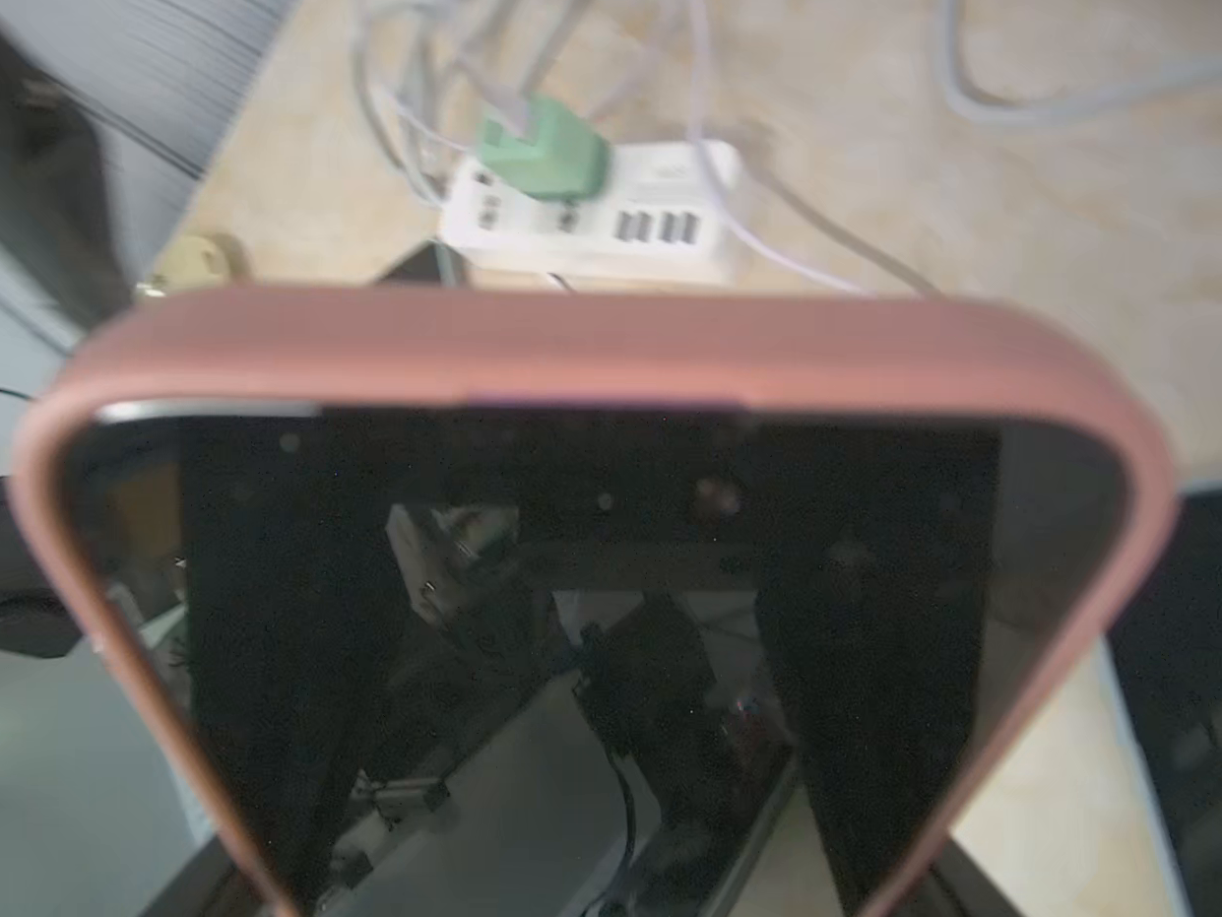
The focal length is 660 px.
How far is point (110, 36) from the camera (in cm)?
51.8
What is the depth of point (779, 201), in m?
0.290
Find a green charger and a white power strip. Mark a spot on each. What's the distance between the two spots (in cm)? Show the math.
Green charger: pixel (550, 164), depth: about 27.6 cm
White power strip: pixel (649, 229), depth: about 28.8 cm
Gap across the image: about 4.8 cm
Depth gap = 28.8 - 27.6 = 1.2 cm
Total distance = sqrt(gap across the image^2 + depth gap^2) = sqrt(4.8^2 + 1.2^2) = 4.9 cm
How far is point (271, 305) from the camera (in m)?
0.044
